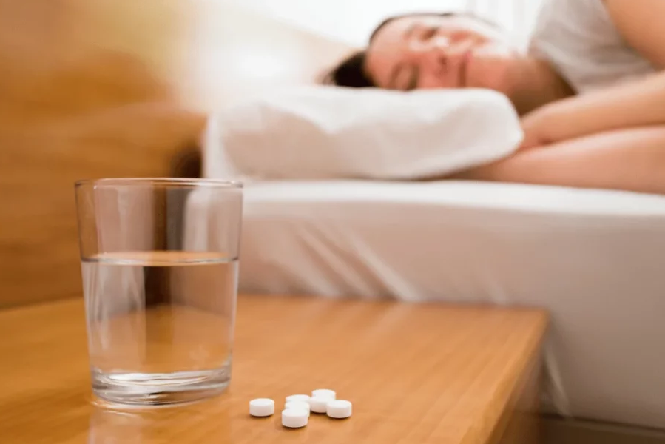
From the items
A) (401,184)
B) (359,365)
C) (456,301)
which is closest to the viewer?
(359,365)

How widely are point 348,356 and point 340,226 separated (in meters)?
0.33

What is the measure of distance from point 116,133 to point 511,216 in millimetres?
536

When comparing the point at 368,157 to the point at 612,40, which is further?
the point at 612,40

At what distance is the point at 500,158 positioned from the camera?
935 millimetres

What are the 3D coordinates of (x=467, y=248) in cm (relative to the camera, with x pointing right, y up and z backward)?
(15, -3, -75)

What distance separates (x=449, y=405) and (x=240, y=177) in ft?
2.27

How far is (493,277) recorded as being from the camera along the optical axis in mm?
740

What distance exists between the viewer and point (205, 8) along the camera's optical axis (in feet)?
3.74

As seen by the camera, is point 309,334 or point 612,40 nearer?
point 309,334

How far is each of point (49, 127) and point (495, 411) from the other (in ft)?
2.10

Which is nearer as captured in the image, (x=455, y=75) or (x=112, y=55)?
(x=112, y=55)

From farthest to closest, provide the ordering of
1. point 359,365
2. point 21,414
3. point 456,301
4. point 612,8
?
point 612,8, point 456,301, point 359,365, point 21,414

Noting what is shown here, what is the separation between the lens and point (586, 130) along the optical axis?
3.11 feet

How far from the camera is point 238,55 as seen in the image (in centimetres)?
125

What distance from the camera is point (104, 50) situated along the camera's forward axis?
0.89 meters

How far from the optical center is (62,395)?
1.28 ft

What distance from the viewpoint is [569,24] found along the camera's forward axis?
1.20 metres

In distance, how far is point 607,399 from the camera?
0.68 meters

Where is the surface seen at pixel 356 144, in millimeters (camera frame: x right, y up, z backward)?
(35, 109, -932)

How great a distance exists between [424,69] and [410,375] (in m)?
0.94

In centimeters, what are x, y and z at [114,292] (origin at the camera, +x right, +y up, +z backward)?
(-12, -4, -37)

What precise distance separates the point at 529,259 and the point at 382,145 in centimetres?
29
